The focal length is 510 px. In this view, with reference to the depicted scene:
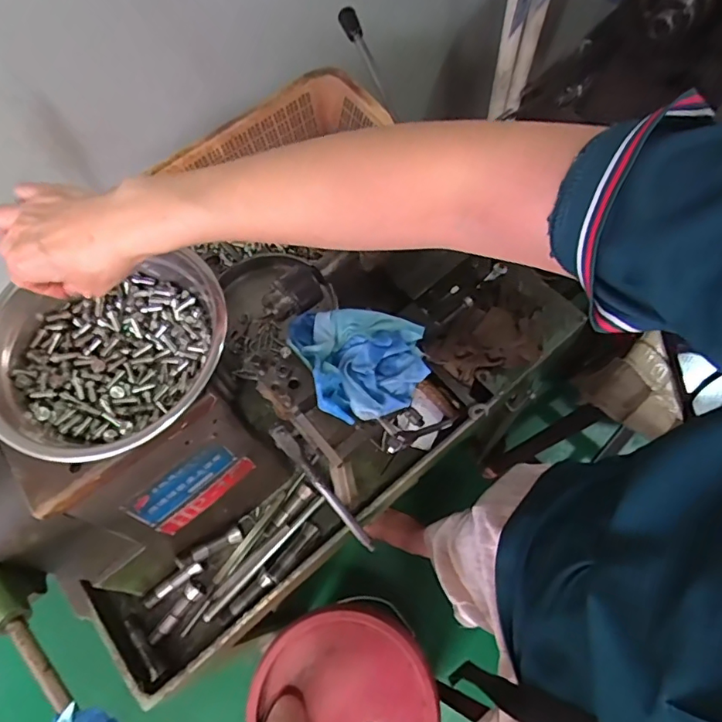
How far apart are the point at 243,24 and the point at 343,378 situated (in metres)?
1.194

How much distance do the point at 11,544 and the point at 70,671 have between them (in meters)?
0.995

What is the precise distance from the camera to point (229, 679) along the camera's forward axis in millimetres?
1142

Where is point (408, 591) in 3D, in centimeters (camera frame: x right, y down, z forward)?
(10.9, 52.8, 116.5)

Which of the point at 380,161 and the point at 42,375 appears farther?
the point at 42,375

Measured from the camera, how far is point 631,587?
28.5 centimetres

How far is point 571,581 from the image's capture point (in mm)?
371

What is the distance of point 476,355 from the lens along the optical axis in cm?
63.7

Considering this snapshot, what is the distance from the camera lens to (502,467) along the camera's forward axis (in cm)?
122.6

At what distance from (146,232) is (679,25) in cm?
65.7

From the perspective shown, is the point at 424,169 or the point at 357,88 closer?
the point at 424,169

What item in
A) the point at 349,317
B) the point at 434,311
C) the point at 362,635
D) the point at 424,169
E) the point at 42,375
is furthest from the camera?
the point at 362,635

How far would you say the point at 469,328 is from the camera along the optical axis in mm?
633

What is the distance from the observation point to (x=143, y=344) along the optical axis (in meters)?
0.394

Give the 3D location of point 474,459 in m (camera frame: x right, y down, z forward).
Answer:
(0.290, 0.253, 1.305)

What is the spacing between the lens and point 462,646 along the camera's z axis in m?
1.107

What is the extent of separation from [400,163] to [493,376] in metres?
0.436

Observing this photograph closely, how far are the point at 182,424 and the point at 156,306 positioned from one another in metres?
0.096

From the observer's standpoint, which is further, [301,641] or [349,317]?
[301,641]

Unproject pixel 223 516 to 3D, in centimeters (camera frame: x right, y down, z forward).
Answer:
(-15.9, 18.1, 59.1)

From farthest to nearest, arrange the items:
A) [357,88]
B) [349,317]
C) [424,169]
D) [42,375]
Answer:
1. [357,88]
2. [349,317]
3. [42,375]
4. [424,169]

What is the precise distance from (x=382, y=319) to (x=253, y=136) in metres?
0.414

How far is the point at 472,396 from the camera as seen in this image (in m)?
0.650
